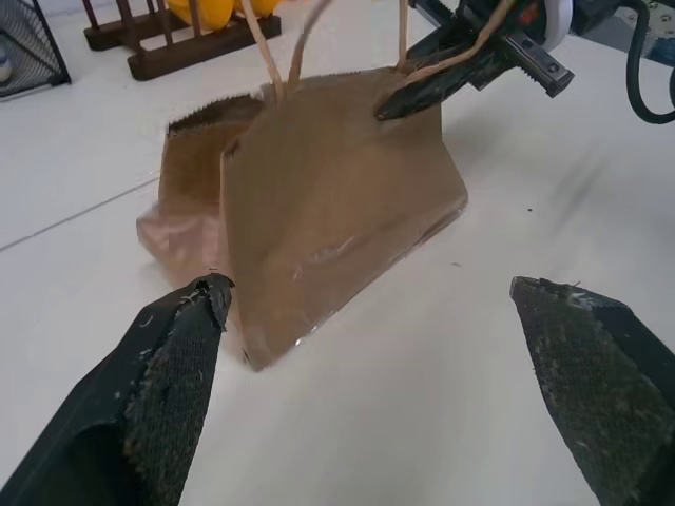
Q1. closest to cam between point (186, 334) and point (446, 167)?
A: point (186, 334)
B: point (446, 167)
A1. A

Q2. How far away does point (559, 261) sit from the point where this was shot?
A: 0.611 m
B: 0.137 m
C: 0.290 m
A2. C

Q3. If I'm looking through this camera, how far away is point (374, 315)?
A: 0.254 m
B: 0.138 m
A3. A

